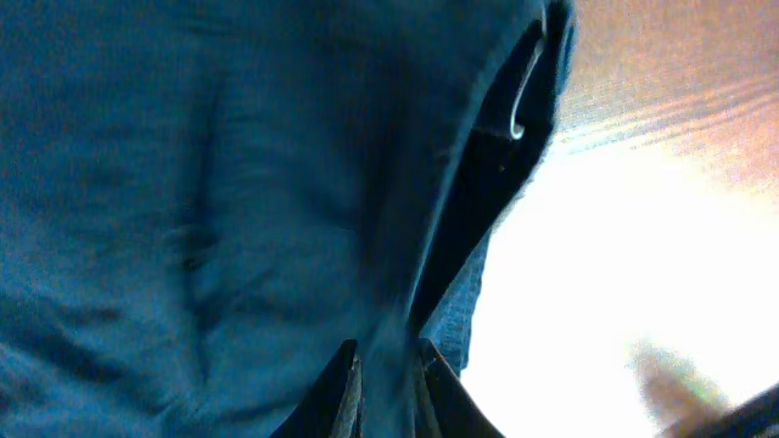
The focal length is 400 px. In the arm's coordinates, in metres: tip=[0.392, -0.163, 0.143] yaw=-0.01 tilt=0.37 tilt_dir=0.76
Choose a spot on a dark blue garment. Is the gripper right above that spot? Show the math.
Dark blue garment: at (236, 133)
Going straight down, the gripper lands at: (322, 223)
Error right in the image ~ -0.047 m
Error up in the image ~ 0.055 m
Image right, in the arm's axes = (cos(yaw), sin(yaw)) = (cos(-0.01), sin(-0.01)) = (1.000, -0.010)
Image up, in the arm's axes = (-sin(yaw), cos(yaw)) = (0.010, 1.000)
Move = error right * image right + error up * image up = -0.047 * (1.000, -0.010) + 0.055 * (0.010, 1.000) = (-0.046, 0.055) m
New position = tip + move = (0.392, -0.163) + (-0.046, 0.055) = (0.346, -0.108) m
Distance to move = sqrt((-0.046)**2 + 0.055**2) = 0.072 m
Lined up (within 0.02 m)? 0.072 >= 0.02, so no
